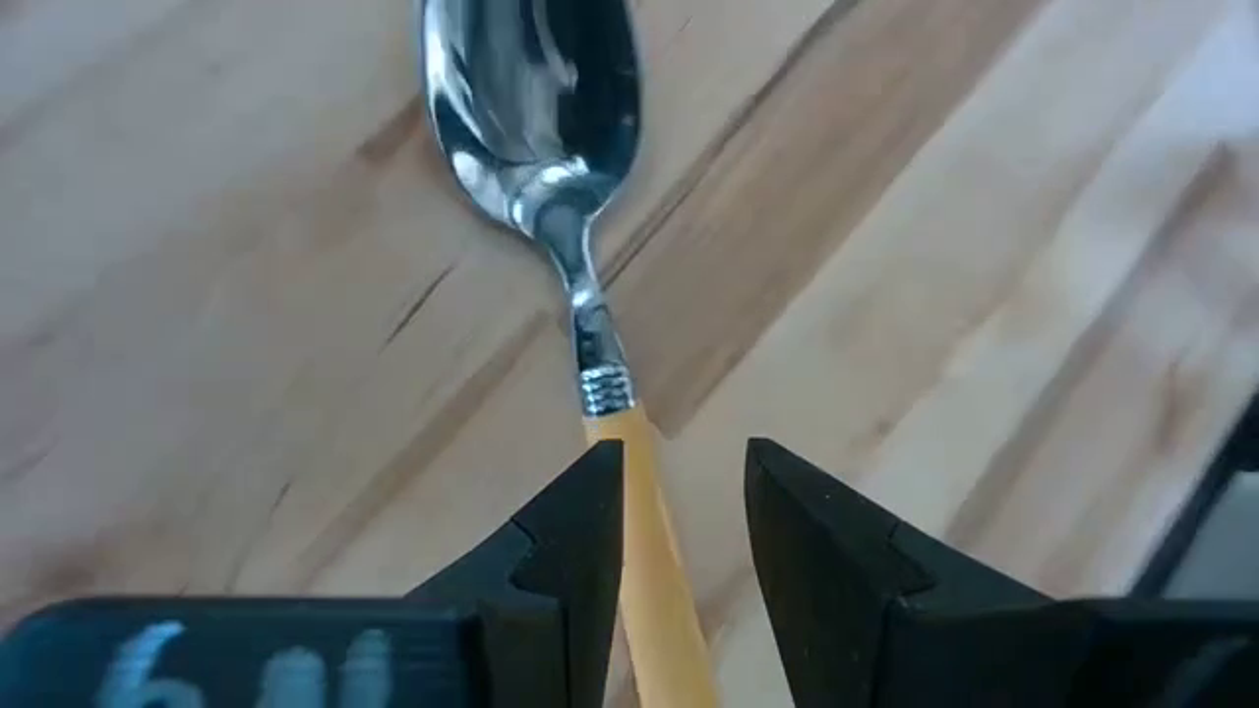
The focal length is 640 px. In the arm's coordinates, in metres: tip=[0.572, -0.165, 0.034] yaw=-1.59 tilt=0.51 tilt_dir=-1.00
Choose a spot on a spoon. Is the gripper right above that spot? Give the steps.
Spoon: pixel (526, 59)
Where the gripper would land: (614, 435)
Error right in the image ≈ -0.021 m
Error up in the image ≈ 0.076 m
Image right, in the arm's axes = (cos(yaw), sin(yaw)) = (cos(-1.59), sin(-1.59)) = (-0.019, -1.000)
Image up, in the arm's axes = (-sin(yaw), cos(yaw)) = (1.000, -0.019)
Move = error right × image right + error up × image up = -0.021 × (-0.019, -1.000) + 0.076 × (1.000, -0.019) = (0.076, 0.020) m
New position = tip + move = (0.572, -0.165) + (0.076, 0.020) = (0.648, -0.145) m
Length of the move = √(0.076² + 0.020²) = 0.079 m
Lined up (within 0.02 m)? 0.079 ≥ 0.02, so no
